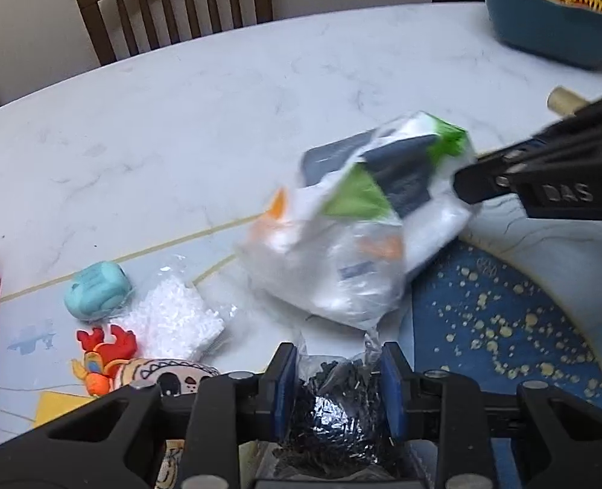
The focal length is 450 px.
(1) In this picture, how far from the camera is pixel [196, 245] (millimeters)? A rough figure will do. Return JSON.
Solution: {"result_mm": 267}
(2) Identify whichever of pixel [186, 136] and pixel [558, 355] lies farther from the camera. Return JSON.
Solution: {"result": "pixel [186, 136]"}
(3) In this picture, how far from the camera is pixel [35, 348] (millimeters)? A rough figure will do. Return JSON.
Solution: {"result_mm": 229}
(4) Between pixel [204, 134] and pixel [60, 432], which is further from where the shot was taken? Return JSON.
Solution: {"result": "pixel [204, 134]"}
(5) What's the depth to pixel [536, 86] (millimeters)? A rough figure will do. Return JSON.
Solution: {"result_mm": 356}
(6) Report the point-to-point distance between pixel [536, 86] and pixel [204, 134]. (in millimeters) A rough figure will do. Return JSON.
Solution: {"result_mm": 297}
